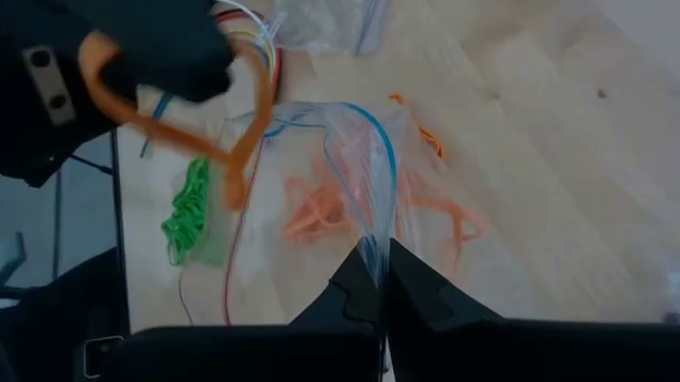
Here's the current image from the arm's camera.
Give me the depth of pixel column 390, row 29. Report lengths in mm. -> Roughly 337 mm from the viewpoint.
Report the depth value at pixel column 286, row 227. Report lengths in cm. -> About 34.8 cm from the camera.
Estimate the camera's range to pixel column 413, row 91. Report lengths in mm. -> It's roughly 308 mm from the lens.
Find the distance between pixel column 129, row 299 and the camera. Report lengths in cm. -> Roughly 46.1 cm.
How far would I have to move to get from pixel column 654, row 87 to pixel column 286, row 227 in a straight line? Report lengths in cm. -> Around 30.3 cm, point to point.
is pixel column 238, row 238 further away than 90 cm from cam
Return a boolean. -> False
